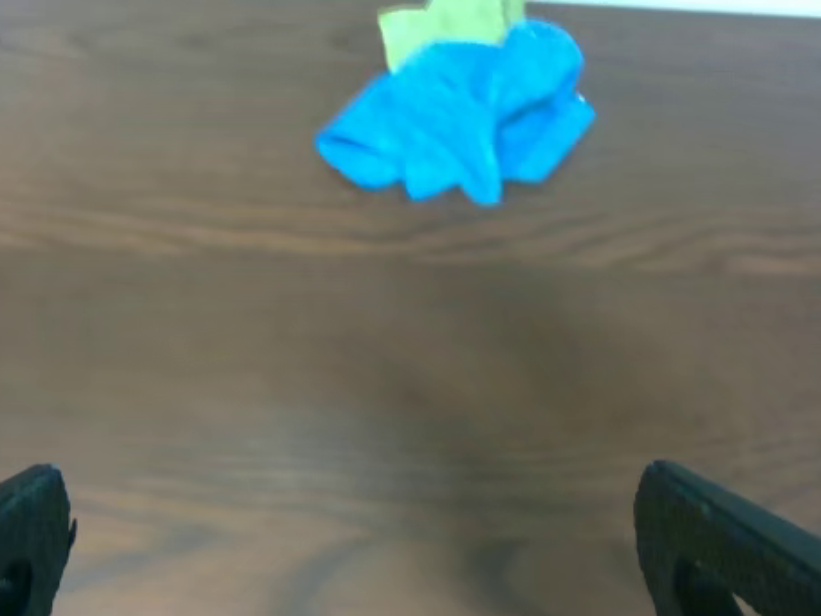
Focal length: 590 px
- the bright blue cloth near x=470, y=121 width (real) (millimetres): 124
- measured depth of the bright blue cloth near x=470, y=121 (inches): 16.1
